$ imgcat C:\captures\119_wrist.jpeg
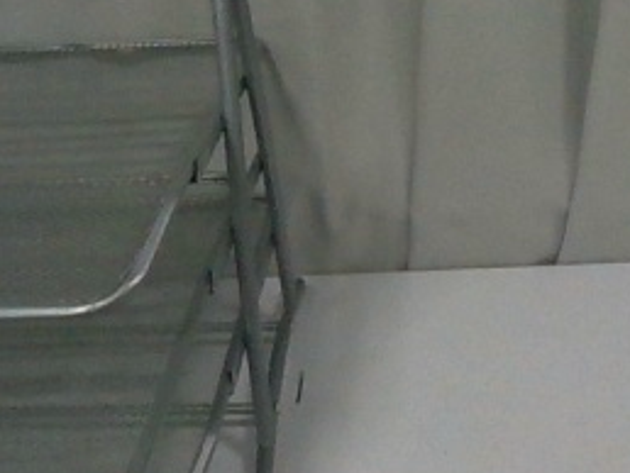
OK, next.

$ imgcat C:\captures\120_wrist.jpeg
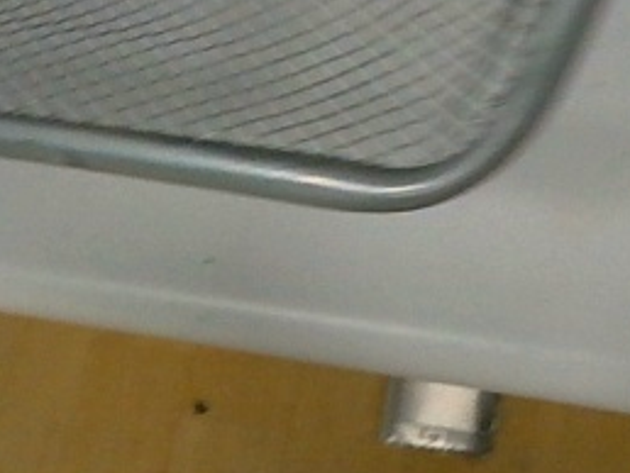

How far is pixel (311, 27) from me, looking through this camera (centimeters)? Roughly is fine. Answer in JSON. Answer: {"result_cm": 26}
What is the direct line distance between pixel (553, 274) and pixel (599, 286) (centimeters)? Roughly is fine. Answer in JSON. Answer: {"result_cm": 1}
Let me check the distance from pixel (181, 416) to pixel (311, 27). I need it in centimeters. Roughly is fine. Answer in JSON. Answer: {"result_cm": 85}
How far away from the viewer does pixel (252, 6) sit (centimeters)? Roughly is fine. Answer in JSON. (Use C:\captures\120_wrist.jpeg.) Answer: {"result_cm": 26}
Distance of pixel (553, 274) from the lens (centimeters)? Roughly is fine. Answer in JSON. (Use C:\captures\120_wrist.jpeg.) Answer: {"result_cm": 22}
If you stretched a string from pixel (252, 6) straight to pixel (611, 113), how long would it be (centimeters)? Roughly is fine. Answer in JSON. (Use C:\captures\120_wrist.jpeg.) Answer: {"result_cm": 10}
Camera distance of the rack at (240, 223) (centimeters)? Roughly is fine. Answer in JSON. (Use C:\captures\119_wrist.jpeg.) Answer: {"result_cm": 52}
